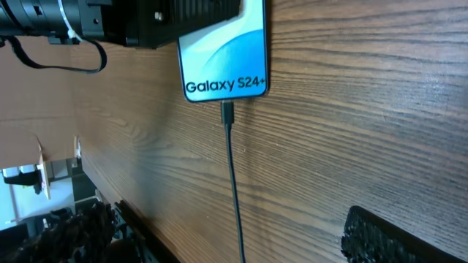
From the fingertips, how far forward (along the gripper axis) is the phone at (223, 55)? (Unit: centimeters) 14.4 cm.
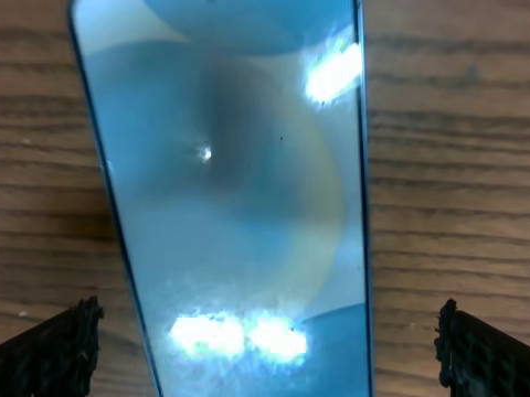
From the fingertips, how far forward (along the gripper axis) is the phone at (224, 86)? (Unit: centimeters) 3.3 cm.
